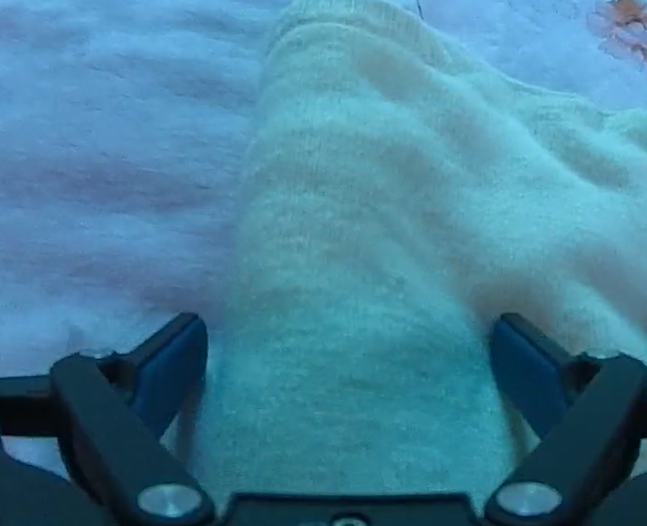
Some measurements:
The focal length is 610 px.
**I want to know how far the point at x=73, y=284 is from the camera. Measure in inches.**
6.4

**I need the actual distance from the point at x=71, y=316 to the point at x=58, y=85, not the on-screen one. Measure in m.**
0.086

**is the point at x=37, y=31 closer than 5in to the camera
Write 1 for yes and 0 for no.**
0

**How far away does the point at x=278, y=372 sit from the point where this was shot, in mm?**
131

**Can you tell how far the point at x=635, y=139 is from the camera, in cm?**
19.6

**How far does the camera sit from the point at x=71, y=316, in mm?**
158

